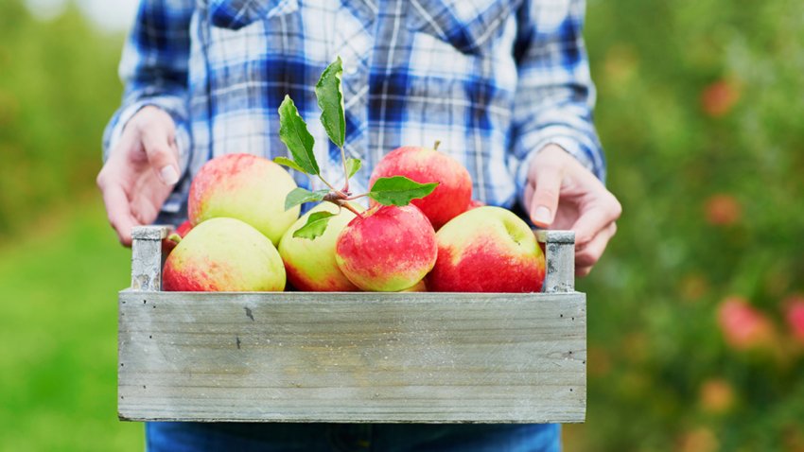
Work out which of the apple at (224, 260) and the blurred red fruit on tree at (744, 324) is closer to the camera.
apple
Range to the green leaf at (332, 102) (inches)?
37.2
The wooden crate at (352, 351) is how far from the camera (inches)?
36.1
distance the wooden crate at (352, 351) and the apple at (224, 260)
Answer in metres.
0.108
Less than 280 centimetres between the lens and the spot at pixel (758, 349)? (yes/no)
Yes
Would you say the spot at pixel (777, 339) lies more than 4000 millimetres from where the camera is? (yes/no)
No
